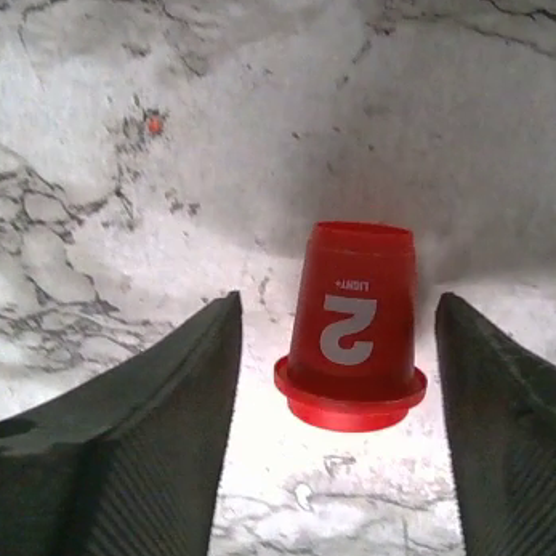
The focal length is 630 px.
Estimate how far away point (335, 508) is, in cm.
18.7
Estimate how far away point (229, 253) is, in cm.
16.7
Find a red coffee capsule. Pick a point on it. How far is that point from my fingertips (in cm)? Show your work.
Where the fingertips would meet: at (323, 313), depth ≈ 14.9 cm
Red coffee capsule: at (346, 377), depth ≈ 13.4 cm
Ahead = object depth − fingertip depth = 13.4 − 14.9 = -1.5 cm
Right of the fingertips ≈ 0.5 cm
Down from the fingertips ≈ 1.2 cm
Total distance = √(ahead² + right² + down²) = √((-1.5)² + 0.5² + 1.2²) = 2.0 cm
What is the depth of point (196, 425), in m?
0.105
